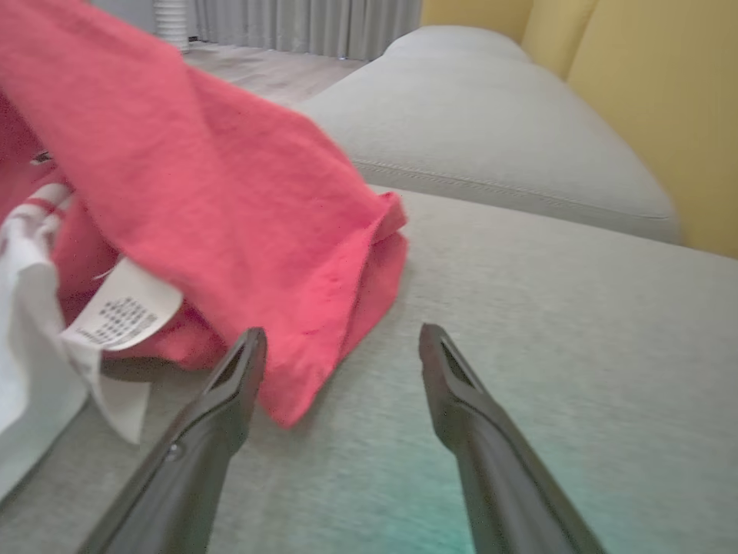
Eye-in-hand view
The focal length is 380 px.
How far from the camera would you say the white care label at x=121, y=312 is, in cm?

~10.9 cm.

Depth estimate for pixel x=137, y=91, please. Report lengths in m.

~0.141 m.

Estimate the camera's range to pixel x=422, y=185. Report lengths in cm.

~46.1 cm.

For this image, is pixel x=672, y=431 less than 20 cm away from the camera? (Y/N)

Y.

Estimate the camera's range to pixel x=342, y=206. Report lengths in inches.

~7.1 in.

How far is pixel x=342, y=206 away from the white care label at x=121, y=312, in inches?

~4.1 in.

